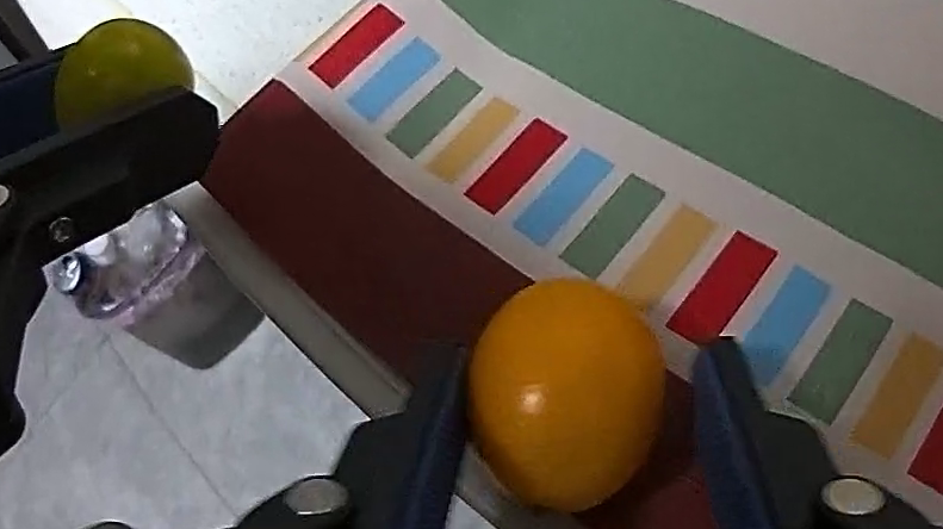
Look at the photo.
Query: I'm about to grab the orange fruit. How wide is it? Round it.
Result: 3 cm
